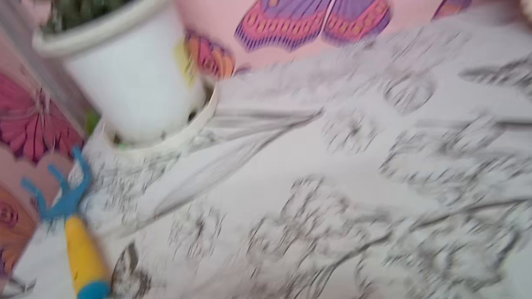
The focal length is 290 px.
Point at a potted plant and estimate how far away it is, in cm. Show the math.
Position in the image: (113, 30)
Opposite edges: (39, 53), (177, 13)
Apparent size = √((177 − 39)² + (53 − 13)²) = 144 px
True size ≈ 14.2 cm
Depth = focal length × true size / apparent size = 290 × 14.2 / 144 = 28.6 cm
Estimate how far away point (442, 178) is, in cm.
22.9
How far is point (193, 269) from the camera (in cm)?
24.1
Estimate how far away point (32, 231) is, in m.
0.404
